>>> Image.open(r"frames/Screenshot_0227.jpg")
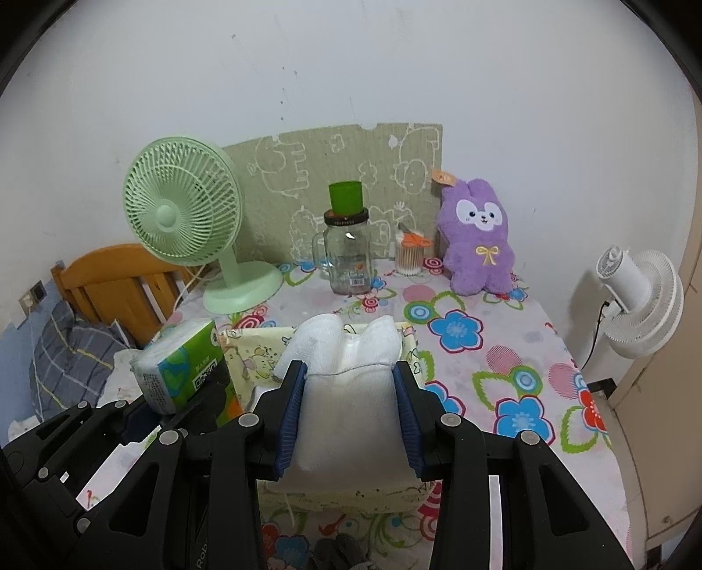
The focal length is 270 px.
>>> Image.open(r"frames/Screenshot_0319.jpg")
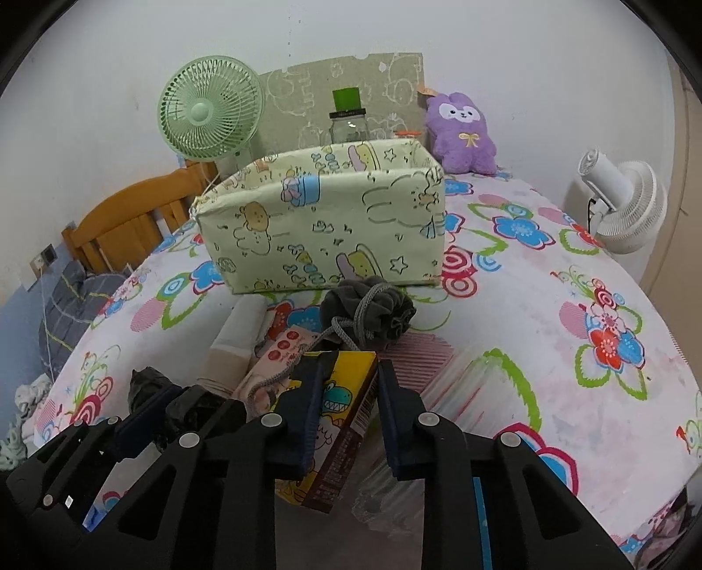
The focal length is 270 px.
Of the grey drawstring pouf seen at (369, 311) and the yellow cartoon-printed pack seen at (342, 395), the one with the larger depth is the grey drawstring pouf.
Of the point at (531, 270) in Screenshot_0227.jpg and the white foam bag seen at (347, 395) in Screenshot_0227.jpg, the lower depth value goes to the white foam bag seen at (347, 395) in Screenshot_0227.jpg.
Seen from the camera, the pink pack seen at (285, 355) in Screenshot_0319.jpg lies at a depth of 169 mm.
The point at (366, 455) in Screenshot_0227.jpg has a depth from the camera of 94 mm.
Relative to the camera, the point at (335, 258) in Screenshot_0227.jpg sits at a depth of 428 mm.
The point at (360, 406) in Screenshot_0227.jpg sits 102 mm from the camera.
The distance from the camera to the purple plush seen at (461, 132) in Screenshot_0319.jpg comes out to 422 mm.
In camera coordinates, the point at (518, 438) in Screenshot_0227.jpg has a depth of 63 mm.
